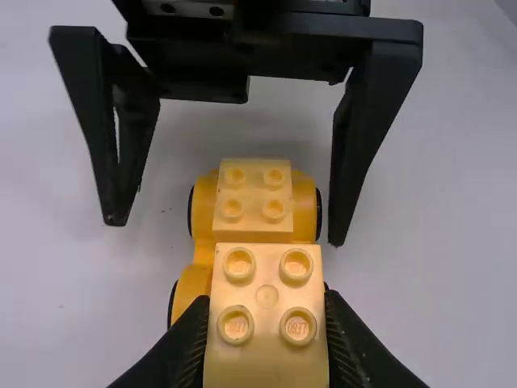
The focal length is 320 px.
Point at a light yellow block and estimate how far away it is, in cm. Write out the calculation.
Position in the image: (266, 343)
Opposite edges: (209, 315), (324, 315)
Size in pixels = 324 - 209 = 115 px
True size ~ 3.1 cm
Depth = focal length * true size / size in pixels = 320 * 3.1 / 115 = 8.6 cm
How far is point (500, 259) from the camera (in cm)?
15.8
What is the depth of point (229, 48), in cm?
13.0
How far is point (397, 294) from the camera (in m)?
0.146
